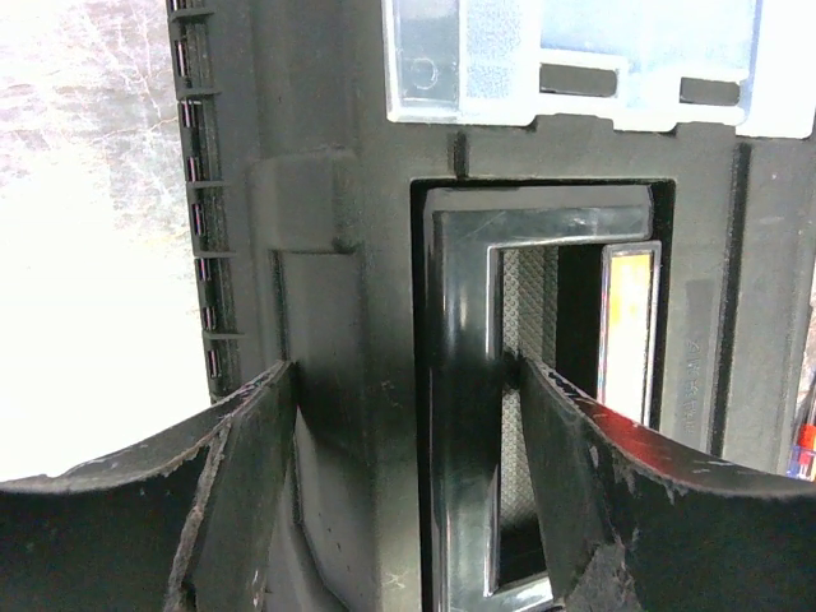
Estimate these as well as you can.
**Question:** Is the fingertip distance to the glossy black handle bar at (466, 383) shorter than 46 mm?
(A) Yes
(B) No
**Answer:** (A) Yes

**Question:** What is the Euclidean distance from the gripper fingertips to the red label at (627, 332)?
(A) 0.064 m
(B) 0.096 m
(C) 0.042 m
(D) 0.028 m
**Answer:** (A) 0.064 m

